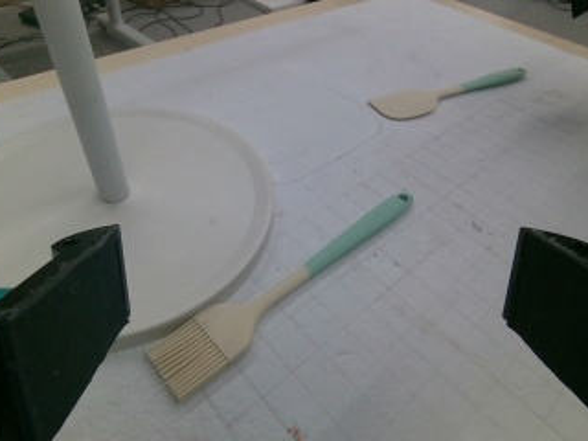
range to the point at (561, 153): 0.357 meters
the point at (192, 87) camera depth: 0.374 meters
depth to the point at (331, 188): 0.295 meters
the point at (190, 418) compared to the point at (331, 252), nearer: the point at (190, 418)
